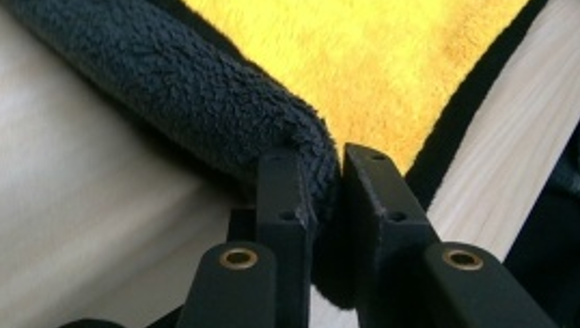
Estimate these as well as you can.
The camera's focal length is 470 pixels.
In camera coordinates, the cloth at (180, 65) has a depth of 10.4 cm.
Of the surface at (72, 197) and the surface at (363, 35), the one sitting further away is the surface at (363, 35).
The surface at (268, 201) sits 8.2 cm from the camera.
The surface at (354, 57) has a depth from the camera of 17.8 cm.
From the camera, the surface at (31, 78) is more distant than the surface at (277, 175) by 3.1 cm.
